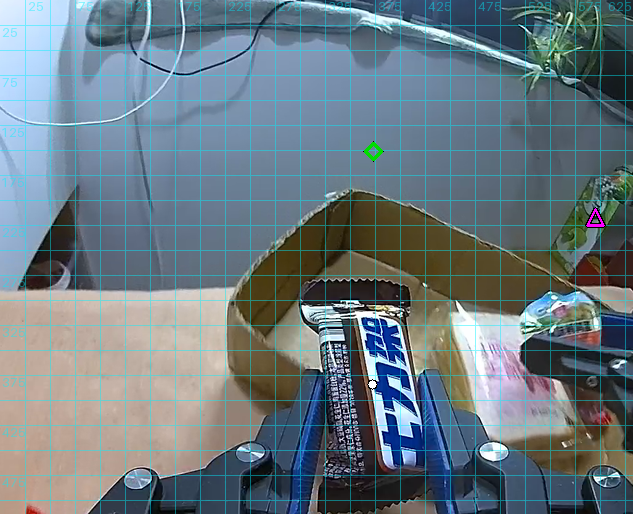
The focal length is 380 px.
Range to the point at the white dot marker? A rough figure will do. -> 0.10 metres
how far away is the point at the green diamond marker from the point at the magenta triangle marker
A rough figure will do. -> 0.58 metres
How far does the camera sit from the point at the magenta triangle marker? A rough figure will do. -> 0.73 metres
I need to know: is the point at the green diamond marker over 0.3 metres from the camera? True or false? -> true
